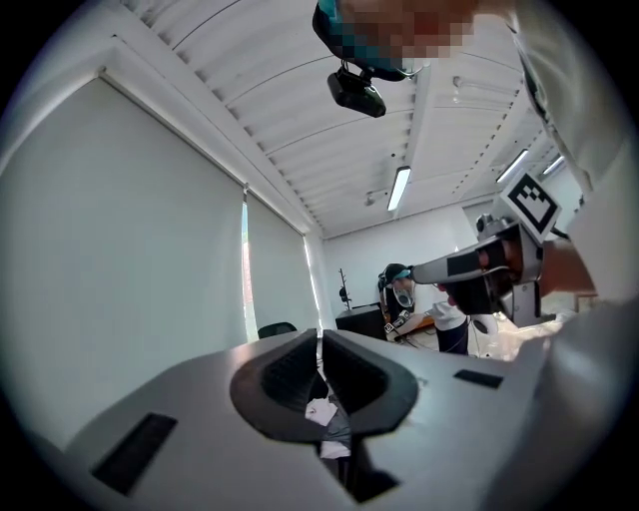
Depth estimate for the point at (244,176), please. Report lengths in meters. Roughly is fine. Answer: Somewhere near 1.5 metres.
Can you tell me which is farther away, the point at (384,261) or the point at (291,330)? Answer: The point at (384,261), by depth.
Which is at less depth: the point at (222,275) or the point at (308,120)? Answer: The point at (222,275) is in front.
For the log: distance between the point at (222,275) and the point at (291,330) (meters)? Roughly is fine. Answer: Somewhere around 0.7 metres.
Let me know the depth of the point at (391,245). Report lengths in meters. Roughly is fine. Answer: Depth: 3.9 metres.
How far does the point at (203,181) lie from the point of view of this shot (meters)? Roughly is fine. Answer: Looks like 1.0 metres.
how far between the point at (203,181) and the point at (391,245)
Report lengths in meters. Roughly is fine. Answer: It comes to 4.1 metres.
